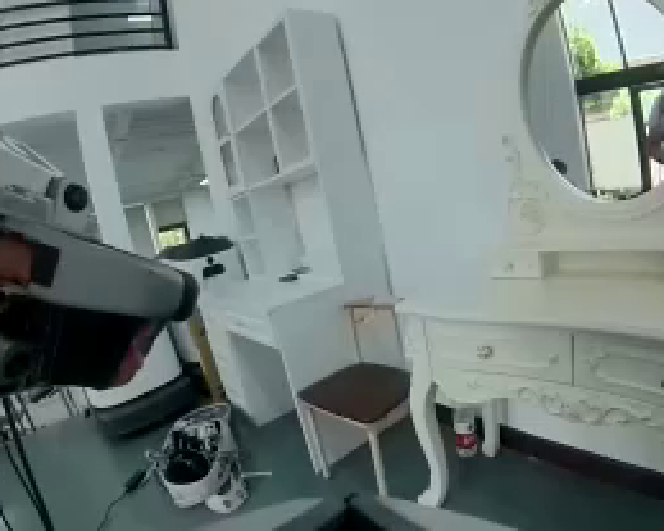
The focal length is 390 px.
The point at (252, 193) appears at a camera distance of 238 centimeters.
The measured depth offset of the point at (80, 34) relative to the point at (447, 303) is 220 centimeters.
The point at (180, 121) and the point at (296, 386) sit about 404 centimeters from each other.
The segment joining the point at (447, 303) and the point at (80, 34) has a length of 428 centimeters.
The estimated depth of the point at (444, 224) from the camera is 156 centimeters.
